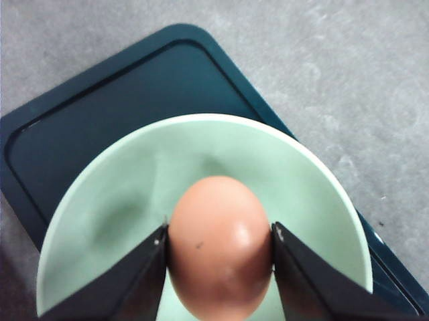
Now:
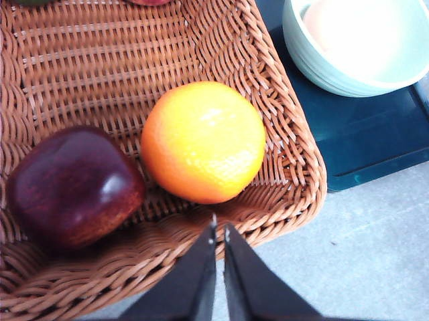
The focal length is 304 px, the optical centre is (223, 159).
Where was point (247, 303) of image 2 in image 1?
on the gripper
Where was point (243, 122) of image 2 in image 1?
out of view
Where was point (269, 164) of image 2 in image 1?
out of view
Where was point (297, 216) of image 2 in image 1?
out of view
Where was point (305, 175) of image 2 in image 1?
out of view
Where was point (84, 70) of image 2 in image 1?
out of view
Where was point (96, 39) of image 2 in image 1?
out of view
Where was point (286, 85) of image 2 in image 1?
out of view
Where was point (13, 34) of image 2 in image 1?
out of view
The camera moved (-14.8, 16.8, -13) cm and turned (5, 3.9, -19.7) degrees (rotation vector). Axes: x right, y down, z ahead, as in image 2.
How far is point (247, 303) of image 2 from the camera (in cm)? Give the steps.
Same point in image 1: it moves with the camera, so can't triangulate
Depth by eye ≈ 7.3 cm
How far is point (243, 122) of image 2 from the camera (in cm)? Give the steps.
Same point in image 1: out of view, so can't triangulate
Depth by eye ≈ 17.8 cm
